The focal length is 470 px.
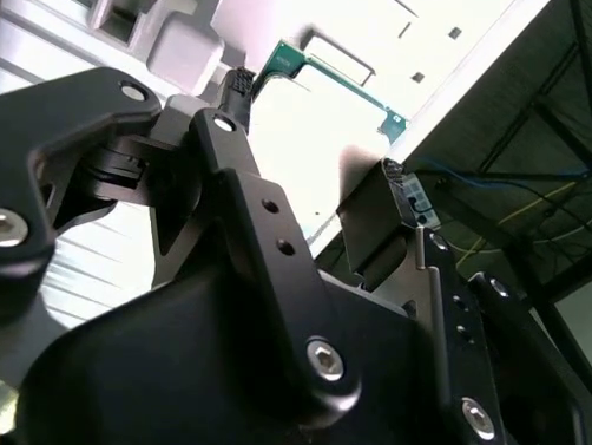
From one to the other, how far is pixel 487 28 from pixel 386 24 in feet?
0.272

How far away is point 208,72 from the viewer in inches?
8.81

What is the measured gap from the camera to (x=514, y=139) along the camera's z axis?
4.403 ft

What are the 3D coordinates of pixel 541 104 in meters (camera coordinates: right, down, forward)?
(0.644, -0.309, 1.268)

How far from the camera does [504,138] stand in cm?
133.9

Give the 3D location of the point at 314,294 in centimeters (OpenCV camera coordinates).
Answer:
(0.3, 1.2, 7.9)

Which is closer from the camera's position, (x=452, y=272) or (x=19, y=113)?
(x=19, y=113)

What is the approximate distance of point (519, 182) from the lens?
1.416 meters

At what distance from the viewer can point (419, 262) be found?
0.117 metres

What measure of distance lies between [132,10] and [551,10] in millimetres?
1124

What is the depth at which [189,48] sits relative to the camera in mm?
215

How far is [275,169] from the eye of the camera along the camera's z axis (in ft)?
0.505

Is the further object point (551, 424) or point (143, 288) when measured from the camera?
point (143, 288)

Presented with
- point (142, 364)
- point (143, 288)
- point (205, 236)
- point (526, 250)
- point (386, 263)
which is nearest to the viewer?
point (142, 364)

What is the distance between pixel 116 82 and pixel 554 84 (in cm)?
137.4

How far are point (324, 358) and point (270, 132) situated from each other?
3.56 inches

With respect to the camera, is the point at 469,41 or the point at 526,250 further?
the point at 526,250

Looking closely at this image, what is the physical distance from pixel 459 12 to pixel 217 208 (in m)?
0.330

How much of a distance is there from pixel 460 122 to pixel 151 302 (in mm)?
1346

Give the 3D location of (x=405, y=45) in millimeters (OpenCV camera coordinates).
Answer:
(83, -134, 365)

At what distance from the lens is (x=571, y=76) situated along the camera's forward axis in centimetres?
123.1

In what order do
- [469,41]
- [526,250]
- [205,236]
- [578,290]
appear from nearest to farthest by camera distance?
1. [205,236]
2. [469,41]
3. [578,290]
4. [526,250]

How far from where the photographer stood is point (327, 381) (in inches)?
2.57
